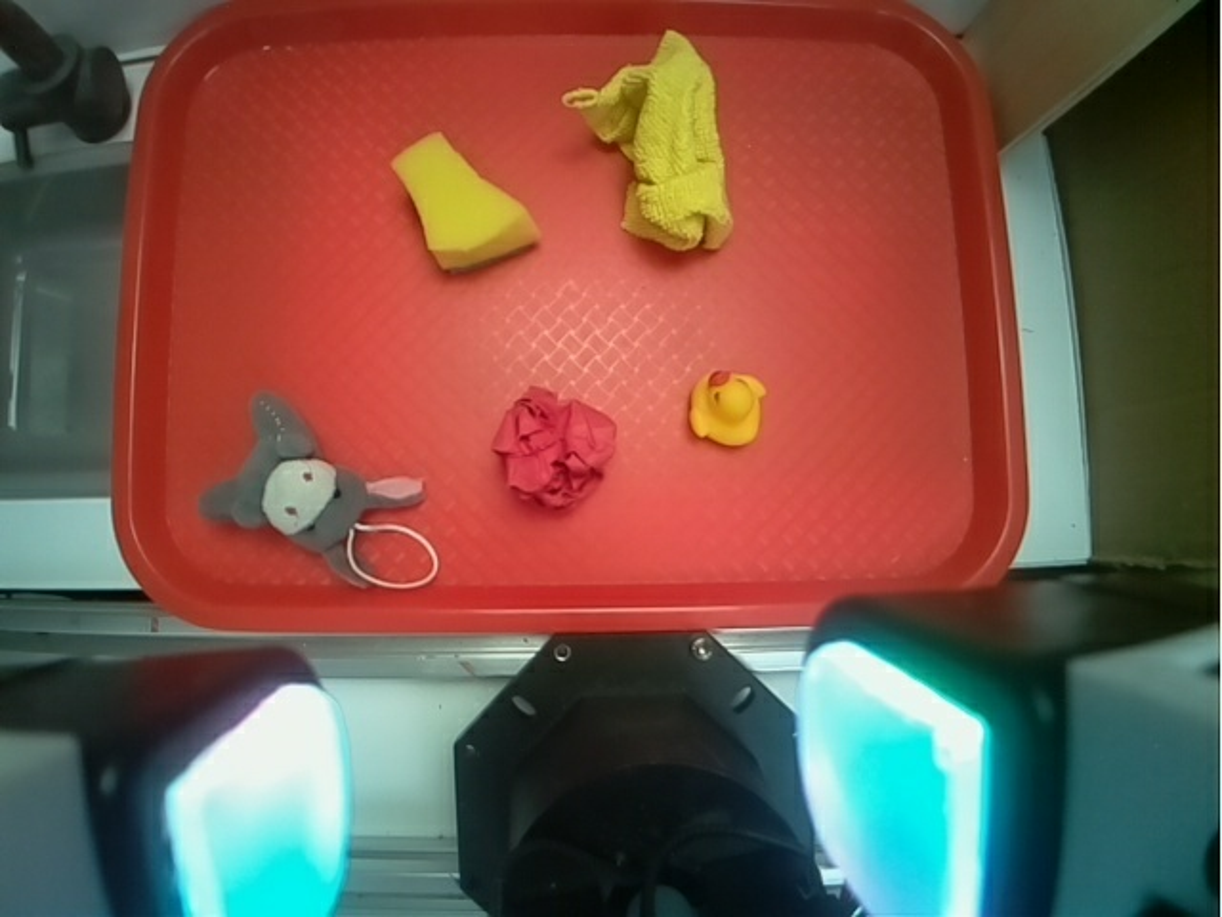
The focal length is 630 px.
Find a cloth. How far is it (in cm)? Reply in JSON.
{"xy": [674, 142], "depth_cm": 25.4}
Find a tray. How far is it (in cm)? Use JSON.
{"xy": [860, 289], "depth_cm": 29.7}
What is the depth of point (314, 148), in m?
0.297
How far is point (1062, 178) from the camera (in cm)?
29.9
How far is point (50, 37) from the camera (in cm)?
25.5
